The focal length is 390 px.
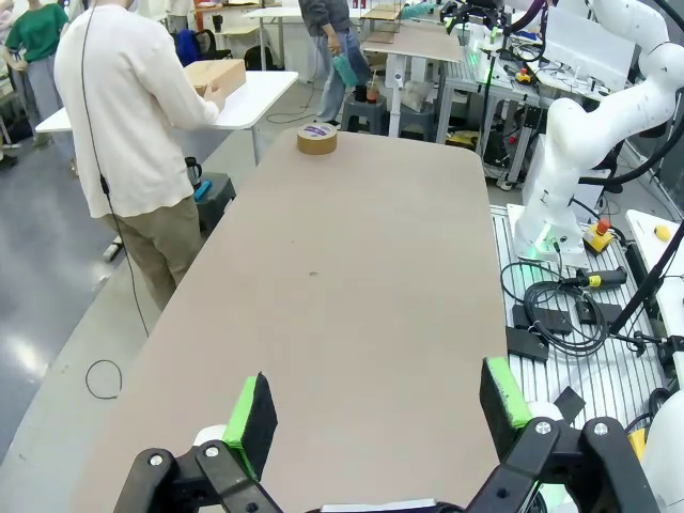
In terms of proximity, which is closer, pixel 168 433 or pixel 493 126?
pixel 168 433

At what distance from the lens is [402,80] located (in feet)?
7.05

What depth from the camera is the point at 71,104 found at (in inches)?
31.58

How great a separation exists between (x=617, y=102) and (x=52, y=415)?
226.2cm

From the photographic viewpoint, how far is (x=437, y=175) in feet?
3.18

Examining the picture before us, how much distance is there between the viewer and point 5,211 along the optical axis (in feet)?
7.73

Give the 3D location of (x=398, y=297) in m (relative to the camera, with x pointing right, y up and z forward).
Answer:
(0.103, -0.065, 0.682)

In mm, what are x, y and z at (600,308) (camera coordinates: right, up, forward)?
(645, -117, 808)

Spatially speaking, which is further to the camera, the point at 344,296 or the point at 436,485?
the point at 344,296

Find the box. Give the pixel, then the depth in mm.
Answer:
(214, 74), 1296 mm

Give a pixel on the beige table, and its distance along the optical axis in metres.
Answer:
(362, 278), 0.714 metres

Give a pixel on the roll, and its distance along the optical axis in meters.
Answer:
[316,138], 1.004 meters

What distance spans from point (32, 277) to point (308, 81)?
320.7cm

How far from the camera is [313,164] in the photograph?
99.5cm

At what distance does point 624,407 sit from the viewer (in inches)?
25.52

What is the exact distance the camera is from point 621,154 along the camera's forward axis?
3.24 meters

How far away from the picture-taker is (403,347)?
61.0 cm

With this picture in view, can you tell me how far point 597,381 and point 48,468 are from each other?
194.2 cm

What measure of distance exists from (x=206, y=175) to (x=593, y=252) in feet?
5.70
